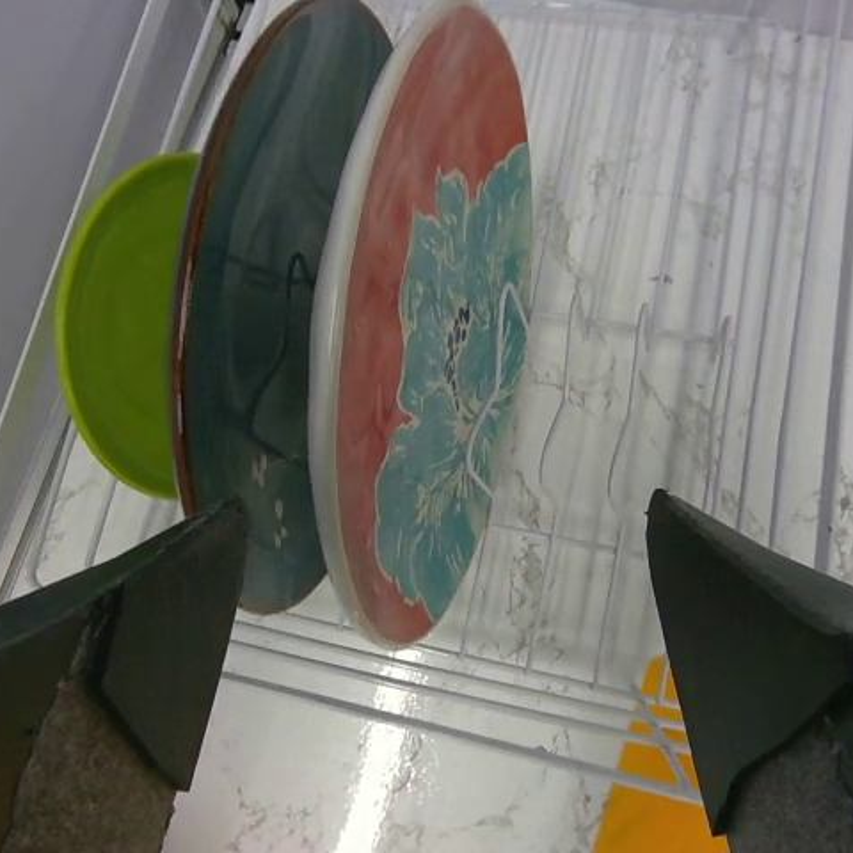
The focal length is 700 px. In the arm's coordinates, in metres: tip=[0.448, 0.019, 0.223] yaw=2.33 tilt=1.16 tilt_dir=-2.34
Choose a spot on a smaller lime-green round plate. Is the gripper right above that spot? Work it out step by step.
Smaller lime-green round plate: pixel (116, 288)
Going straight down, the gripper lands at: (489, 580)
Error right in the picture ~ -0.138 m
Error up in the picture ~ 0.105 m
Picture right, in the arm's axes = (cos(yaw), sin(yaw)) = (cos(2.33), sin(2.33)) = (-0.688, 0.725)
Picture up, in the arm's axes = (-sin(yaw), cos(yaw)) = (-0.725, -0.688)
Move = error right * picture right + error up * picture up = -0.138 * (-0.688, 0.725) + 0.105 * (-0.725, -0.688) = (0.019, -0.172) m
Target = tip + move = (0.448, 0.019) + (0.019, -0.172) = (0.467, -0.153) m
Distance to move = sqrt(0.019**2 + (-0.172)**2) = 0.173 m
Lined up (within 0.02 m)? 0.173 >= 0.02, so no
